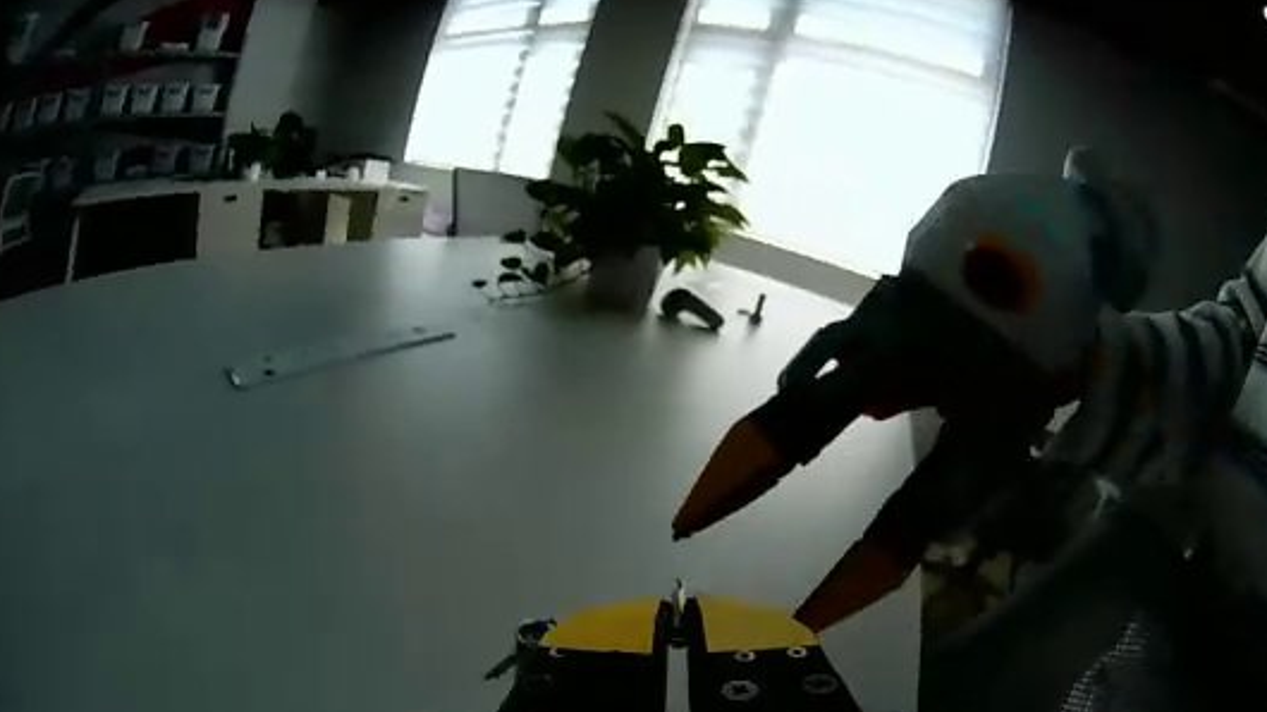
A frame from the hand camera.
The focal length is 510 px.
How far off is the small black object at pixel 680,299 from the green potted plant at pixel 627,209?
201 millimetres
